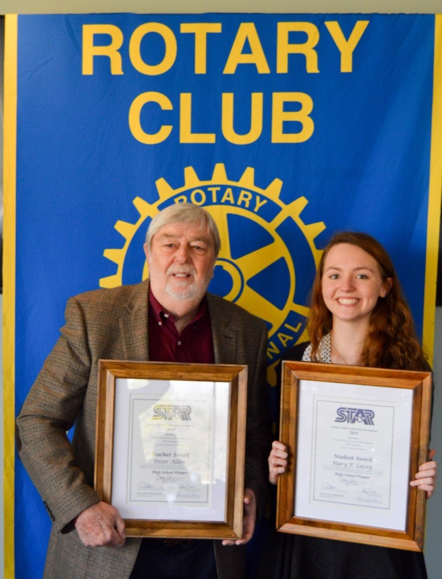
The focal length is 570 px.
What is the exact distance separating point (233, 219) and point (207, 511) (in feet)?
4.00

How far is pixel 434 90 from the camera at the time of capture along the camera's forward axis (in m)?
2.36

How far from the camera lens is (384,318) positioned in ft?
6.50

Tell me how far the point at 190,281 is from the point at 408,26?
1449 mm

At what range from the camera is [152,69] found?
2.42 metres

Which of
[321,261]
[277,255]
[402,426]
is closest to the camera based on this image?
[402,426]

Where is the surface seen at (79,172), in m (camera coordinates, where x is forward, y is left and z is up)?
(2.46, 0.61, 0.51)

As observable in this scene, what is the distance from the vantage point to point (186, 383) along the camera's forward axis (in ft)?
5.63

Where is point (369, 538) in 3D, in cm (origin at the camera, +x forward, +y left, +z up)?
(168, -44, -74)

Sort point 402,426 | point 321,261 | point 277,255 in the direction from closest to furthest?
point 402,426 < point 321,261 < point 277,255

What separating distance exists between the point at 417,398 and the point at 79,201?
1.60m

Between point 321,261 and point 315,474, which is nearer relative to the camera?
point 315,474

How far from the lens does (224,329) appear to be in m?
2.01

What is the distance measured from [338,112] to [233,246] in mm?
716

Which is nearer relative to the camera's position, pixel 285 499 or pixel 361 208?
pixel 285 499

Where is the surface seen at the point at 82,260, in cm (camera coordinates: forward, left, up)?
(248, 61, 13)

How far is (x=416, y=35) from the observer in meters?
2.36

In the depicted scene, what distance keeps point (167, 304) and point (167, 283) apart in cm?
7

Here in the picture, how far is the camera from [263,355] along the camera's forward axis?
6.84 feet

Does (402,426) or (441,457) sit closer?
(402,426)

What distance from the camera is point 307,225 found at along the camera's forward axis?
2447mm

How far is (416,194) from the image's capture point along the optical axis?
2389mm

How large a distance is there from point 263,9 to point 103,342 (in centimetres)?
166
